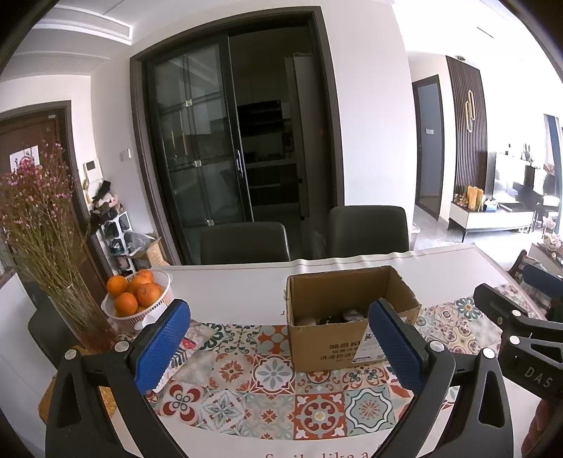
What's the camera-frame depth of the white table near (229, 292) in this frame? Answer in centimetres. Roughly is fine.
66 centimetres
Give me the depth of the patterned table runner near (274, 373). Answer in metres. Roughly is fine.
0.39 metres
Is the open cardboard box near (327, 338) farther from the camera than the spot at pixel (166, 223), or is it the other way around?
The spot at pixel (166, 223)
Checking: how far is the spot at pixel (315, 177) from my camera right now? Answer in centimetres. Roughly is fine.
166 centimetres
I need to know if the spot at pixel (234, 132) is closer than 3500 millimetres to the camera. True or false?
True
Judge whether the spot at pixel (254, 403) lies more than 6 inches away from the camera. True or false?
True
